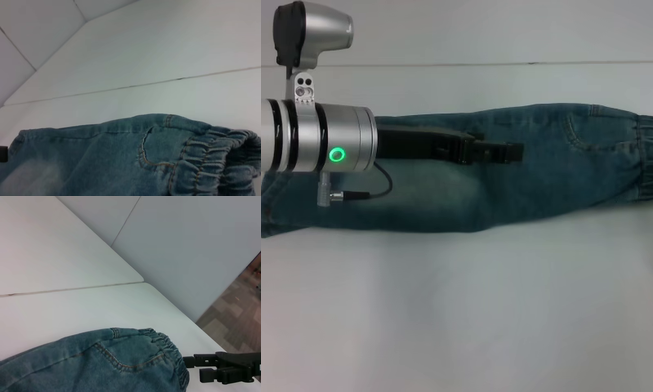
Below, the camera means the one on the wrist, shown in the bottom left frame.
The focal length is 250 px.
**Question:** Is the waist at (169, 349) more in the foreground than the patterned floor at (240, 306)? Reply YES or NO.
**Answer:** YES

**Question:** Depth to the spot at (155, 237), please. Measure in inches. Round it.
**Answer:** Seen from the camera, the spot at (155, 237) lies at a depth of 30 in.

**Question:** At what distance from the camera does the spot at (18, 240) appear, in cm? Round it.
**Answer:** Measured from the camera, the spot at (18, 240) is 53 cm away.

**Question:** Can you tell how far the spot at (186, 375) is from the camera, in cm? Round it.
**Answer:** The camera is separated from the spot at (186, 375) by 39 cm.

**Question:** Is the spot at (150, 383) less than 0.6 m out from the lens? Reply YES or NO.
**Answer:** YES

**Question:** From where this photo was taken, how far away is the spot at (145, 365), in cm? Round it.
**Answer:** The spot at (145, 365) sits 36 cm from the camera.

